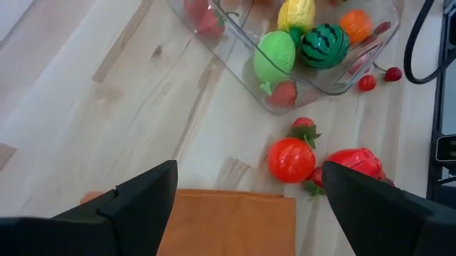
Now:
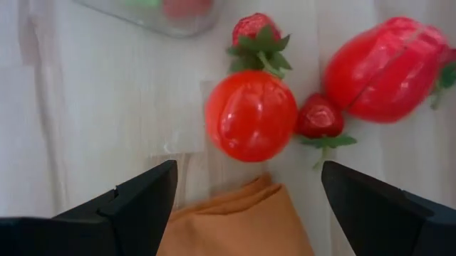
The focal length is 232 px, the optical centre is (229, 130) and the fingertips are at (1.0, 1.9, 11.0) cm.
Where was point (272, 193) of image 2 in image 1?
[288, 199]
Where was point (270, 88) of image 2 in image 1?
[306, 150]
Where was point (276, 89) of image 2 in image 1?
[308, 152]
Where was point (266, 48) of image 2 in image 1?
[308, 134]
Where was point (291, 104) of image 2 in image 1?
[312, 162]
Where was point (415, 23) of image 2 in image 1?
[371, 153]
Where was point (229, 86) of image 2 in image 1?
[287, 142]
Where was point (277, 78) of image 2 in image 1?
[310, 148]
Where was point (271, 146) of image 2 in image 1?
[295, 177]
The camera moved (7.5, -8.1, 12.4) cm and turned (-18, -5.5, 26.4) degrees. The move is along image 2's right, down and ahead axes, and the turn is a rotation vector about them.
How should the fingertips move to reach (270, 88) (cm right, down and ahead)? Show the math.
In image 1: (306, 150)
Lens distortion: small
With the camera's turn undone = (306, 150) rotated by (18, 5.5, -26.4) degrees = (319, 32)
Shift in y = 32 − 88 = -56 px
Pixels from centre = 32 − 130 = -98 px
Depth = (focal length × move down − pixels from centre × move ahead) ÷ shift = (232 × (-8.1) − (-98) × 12.4) ÷ (-56) = (-1879.2 − (-1215.2)) ÷ (-56) = -664 ÷ (-56) = 11.9 cm
Right of the camera = (x − centre x) × depth ÷ focal length = (270 − 229) × 11.9 ÷ 232 = 2.1 cm
Down from the camera = (y − centre y) × depth ÷ focal length = (88 − 130) × 11.9 ÷ 232 = -2.2 cm
Offset = (right, down, depth) − fingertips = (2.1, -2.2, 11.9) − (1.0, 1.9, 11.0) = (1.1, -4.1, 0.9) cm
Is that point where the fingertips would close? no
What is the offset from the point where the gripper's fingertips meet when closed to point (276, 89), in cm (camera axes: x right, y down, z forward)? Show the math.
In image 1: (308, 152)
Lens distortion: small
With the camera's turn undone = (308, 152) rotated by (18, 5.5, -26.4) degrees = (322, 33)
Shift in y = 33 − 89 = -56 px
Pixels from centre = 33 − 130 = -97 px
Depth = (focal length × move down − pixels from centre × move ahead) ÷ shift = (232 × (-8.1) − (-97) × 12.4) ÷ (-56) = (-1879.2 − (-1202.8)) ÷ (-56) = -676.4 ÷ (-56) = 12.1 cm
Right of the camera = (x − centre x) × depth ÷ focal length = (276 − 229) × 12.1 ÷ 232 = 2.5 cm
Down from the camera = (y − centre y) × depth ÷ focal length = (89 − 130) × 12.1 ÷ 232 = -2.1 cm
Offset = (right, down, depth) − fingertips = (2.5, -2.1, 12.1) − (1.0, 1.9, 11.0) = (1.5, -4.0, 1.1) cm
Is that point where the fingertips would close? no
